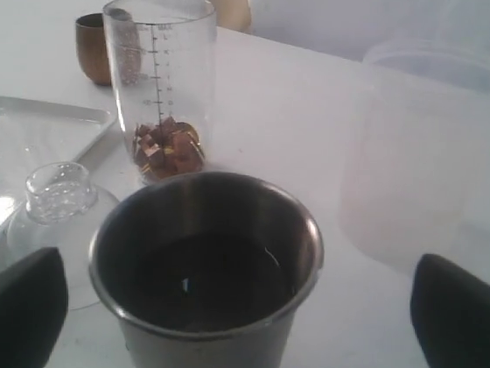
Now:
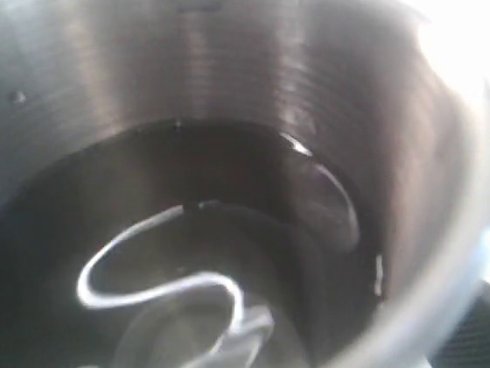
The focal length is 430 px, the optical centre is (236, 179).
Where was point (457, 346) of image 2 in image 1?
on the gripper
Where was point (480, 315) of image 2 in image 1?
on the gripper
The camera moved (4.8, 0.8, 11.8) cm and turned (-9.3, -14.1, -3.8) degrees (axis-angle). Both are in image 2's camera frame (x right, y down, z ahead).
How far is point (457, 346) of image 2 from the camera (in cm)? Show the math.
Match in image 1: it moves with the camera, so can't triangulate
Estimated depth: about 10.1 cm
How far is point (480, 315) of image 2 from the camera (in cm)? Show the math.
Match in image 1: it moves with the camera, so can't triangulate
Estimated depth: about 9.2 cm
